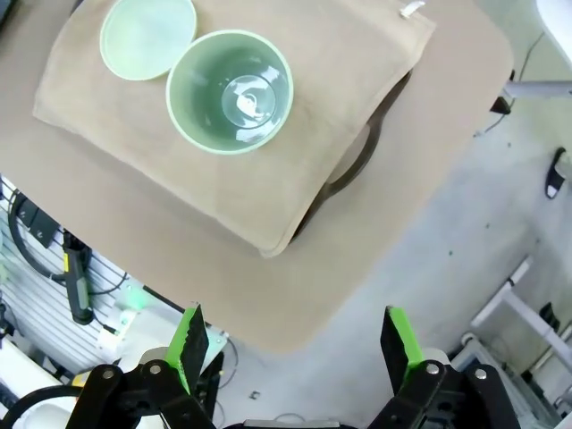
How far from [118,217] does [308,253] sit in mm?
264

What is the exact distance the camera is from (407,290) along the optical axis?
1.496 m

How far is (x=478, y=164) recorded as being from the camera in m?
1.300

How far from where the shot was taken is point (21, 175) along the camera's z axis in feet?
1.217

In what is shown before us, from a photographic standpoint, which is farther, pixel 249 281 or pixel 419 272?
pixel 419 272

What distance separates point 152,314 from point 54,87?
0.458 metres

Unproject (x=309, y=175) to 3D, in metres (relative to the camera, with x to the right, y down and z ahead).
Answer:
(0.023, -0.055, 0.376)

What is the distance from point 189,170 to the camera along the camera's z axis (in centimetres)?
36.9

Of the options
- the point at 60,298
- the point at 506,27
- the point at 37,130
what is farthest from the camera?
the point at 506,27

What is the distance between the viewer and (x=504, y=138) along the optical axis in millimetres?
1262

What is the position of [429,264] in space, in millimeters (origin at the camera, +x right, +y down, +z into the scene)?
(670, 205, 1457)

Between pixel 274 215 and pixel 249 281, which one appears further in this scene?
pixel 249 281

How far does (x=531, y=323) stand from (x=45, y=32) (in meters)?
1.942

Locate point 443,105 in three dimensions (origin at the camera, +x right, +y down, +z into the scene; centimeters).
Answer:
(19.6, -14.9, 36.4)

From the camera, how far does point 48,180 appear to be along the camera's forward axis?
37.7cm

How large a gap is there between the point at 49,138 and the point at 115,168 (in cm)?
12.3

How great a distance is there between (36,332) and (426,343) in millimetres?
1787

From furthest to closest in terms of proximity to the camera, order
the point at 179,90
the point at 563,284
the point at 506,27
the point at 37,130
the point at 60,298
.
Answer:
the point at 563,284
the point at 506,27
the point at 60,298
the point at 37,130
the point at 179,90

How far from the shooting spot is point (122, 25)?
27.7 cm

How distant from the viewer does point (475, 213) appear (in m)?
1.378

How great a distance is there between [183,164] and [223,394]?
1742mm

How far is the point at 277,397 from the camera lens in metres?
1.716

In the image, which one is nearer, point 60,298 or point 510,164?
point 60,298
